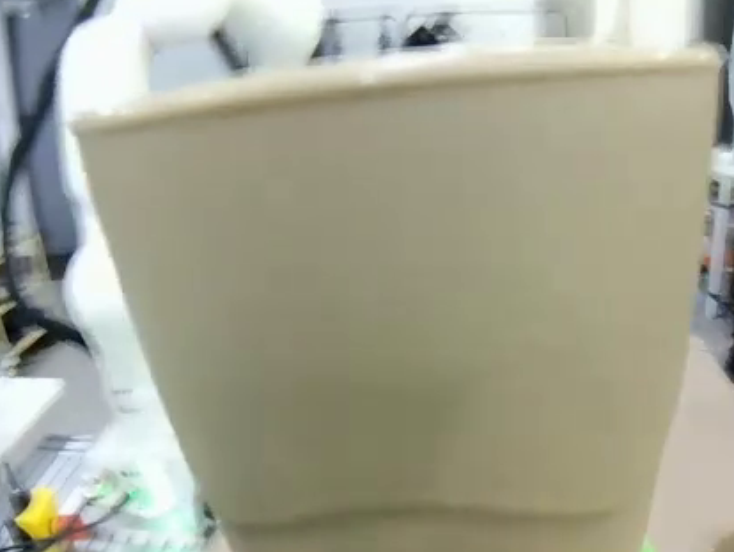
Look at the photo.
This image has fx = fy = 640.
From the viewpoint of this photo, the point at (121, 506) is 79.3 centimetres away.
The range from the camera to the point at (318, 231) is 6.2 centimetres.
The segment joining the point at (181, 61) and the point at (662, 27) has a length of 319.5 centimetres.
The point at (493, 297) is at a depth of 6.3 centimetres.
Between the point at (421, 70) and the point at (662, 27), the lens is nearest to the point at (421, 70).
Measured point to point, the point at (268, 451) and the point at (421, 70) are 4.7 centimetres apart.
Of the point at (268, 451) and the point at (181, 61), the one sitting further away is the point at (181, 61).
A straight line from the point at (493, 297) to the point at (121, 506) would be 86.4 centimetres long.
